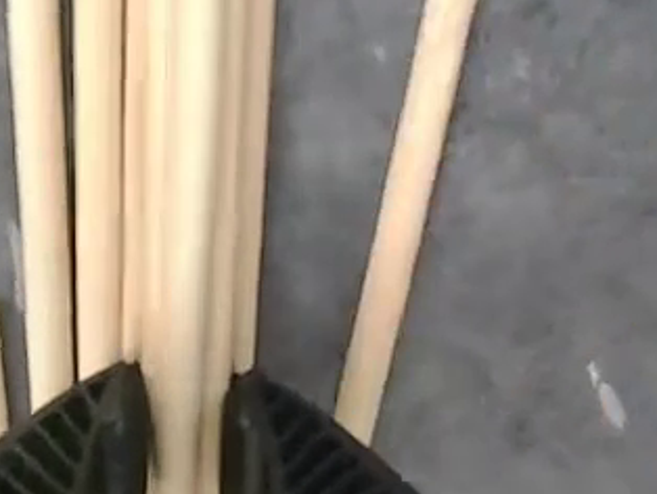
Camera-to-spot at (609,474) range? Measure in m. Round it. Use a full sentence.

The distance between the lens and the spot at (609,474) is 0.14m.

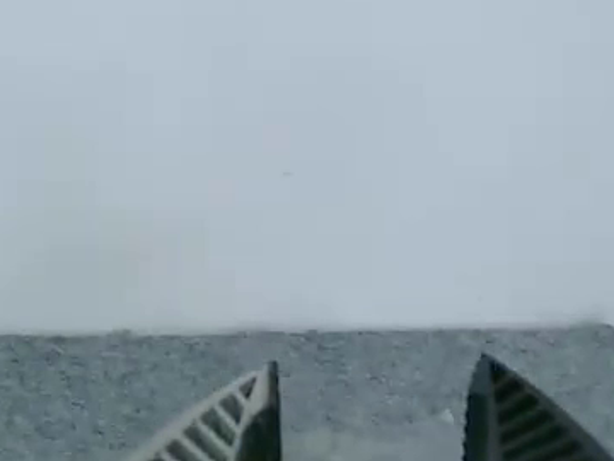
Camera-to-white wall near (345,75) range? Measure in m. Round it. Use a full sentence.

The distance between the lens and the white wall near (345,75) is 0.44m.

